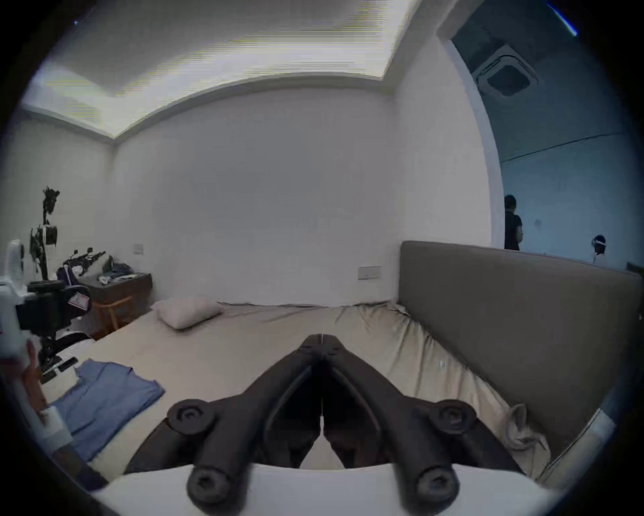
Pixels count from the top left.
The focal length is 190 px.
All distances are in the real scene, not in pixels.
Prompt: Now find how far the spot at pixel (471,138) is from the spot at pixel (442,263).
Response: 63.0 centimeters

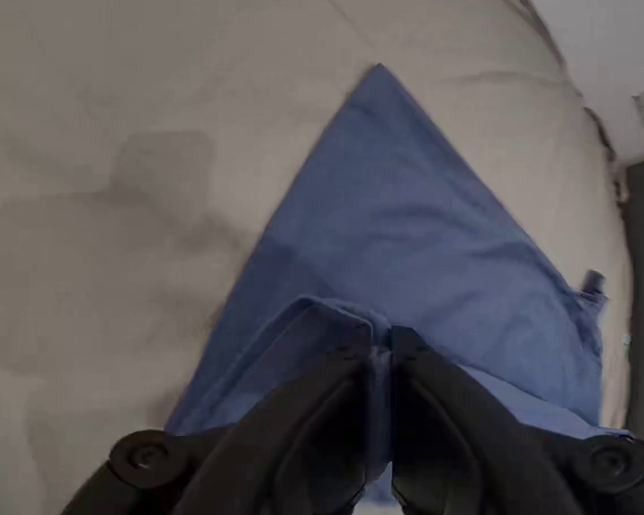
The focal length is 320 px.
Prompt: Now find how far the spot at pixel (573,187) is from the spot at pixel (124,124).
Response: 68.2 centimeters

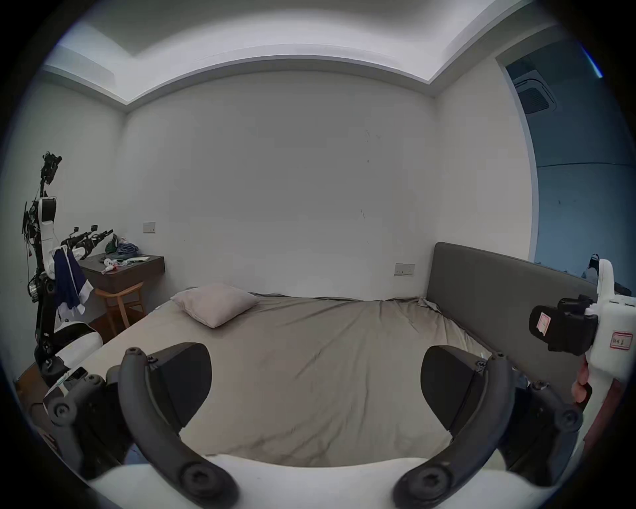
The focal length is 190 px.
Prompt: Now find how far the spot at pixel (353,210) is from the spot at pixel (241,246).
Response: 84.0 centimeters

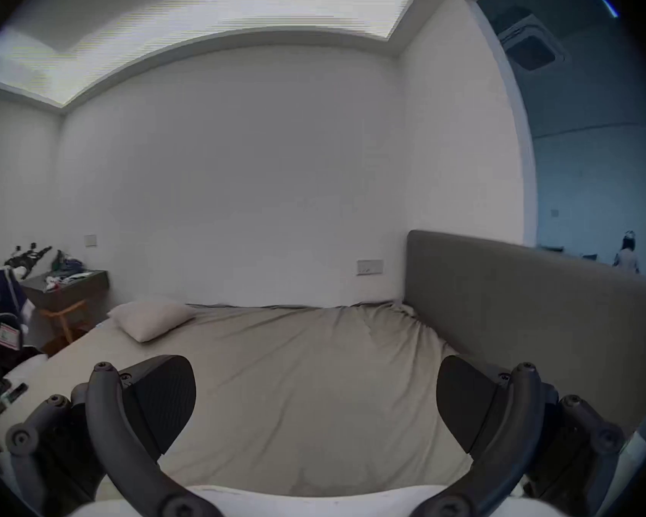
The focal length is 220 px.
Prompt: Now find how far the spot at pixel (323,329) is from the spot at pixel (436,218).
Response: 84.0 centimeters

